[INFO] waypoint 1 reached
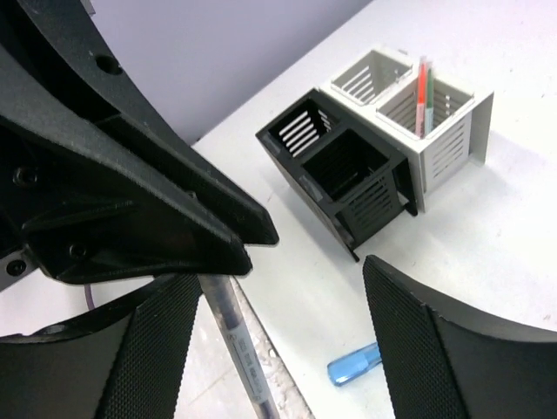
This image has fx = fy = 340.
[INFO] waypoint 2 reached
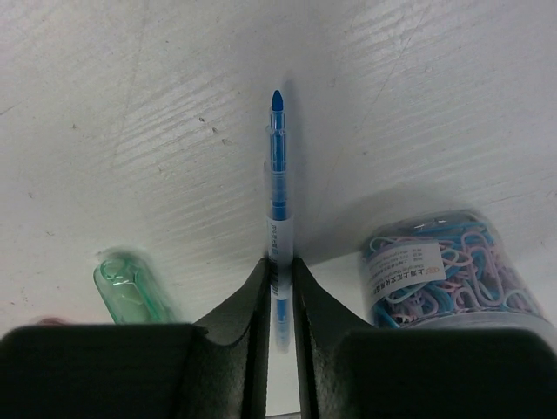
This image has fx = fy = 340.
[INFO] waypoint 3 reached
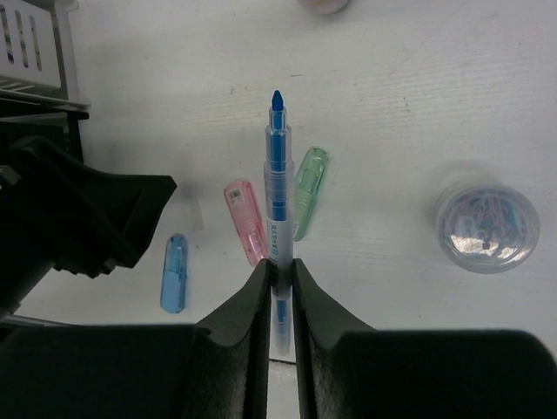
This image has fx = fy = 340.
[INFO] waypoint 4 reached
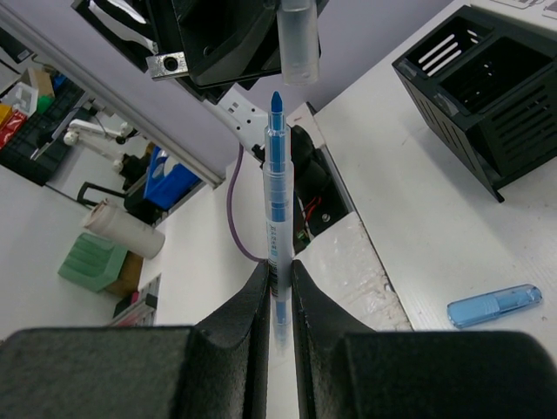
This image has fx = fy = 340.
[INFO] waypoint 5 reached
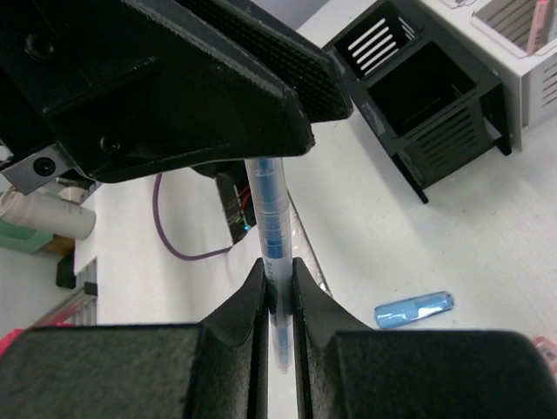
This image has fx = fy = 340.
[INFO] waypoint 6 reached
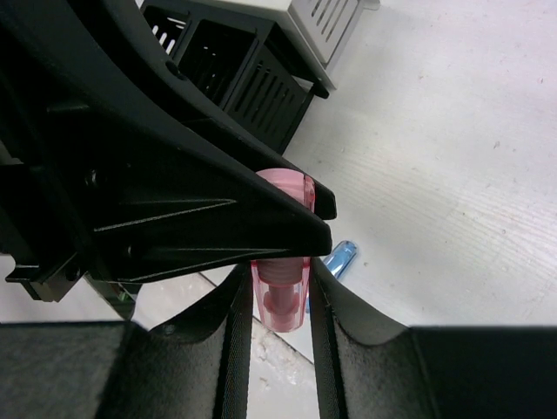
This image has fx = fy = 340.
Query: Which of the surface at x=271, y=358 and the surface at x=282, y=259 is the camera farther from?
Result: the surface at x=271, y=358
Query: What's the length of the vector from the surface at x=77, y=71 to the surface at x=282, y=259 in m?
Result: 0.09 m
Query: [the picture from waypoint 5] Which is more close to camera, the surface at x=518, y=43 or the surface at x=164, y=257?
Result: the surface at x=518, y=43
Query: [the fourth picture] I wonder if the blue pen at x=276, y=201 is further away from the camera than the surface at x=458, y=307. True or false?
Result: false
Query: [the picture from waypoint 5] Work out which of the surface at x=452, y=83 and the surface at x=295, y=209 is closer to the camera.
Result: the surface at x=452, y=83
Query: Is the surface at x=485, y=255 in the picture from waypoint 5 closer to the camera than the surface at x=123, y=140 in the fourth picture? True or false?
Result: true
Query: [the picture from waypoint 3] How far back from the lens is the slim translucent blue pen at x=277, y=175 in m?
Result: 0.11 m
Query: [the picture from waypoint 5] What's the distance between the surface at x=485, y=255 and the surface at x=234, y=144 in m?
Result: 0.36 m
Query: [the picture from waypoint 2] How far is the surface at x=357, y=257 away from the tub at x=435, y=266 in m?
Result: 0.04 m
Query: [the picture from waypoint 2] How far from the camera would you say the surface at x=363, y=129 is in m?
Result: 0.11 m
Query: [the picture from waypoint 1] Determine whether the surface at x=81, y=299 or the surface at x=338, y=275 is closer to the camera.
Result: the surface at x=338, y=275
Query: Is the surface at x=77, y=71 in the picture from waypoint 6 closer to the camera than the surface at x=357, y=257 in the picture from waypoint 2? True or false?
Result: true
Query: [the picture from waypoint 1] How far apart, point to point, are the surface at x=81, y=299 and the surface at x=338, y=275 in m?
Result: 0.50 m
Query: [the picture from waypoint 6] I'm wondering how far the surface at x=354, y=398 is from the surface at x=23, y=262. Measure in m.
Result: 0.11 m
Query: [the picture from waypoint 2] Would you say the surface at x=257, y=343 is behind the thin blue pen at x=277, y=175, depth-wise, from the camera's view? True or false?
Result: false
